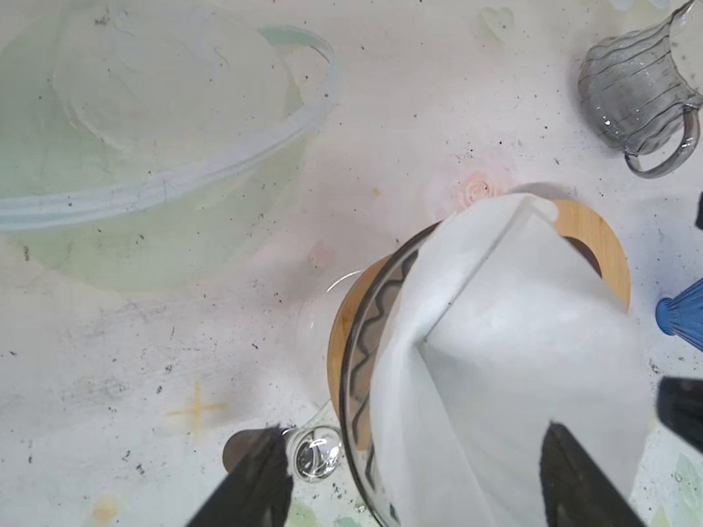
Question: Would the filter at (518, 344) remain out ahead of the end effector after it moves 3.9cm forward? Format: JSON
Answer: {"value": true}

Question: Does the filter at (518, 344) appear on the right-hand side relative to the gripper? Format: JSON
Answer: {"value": true}

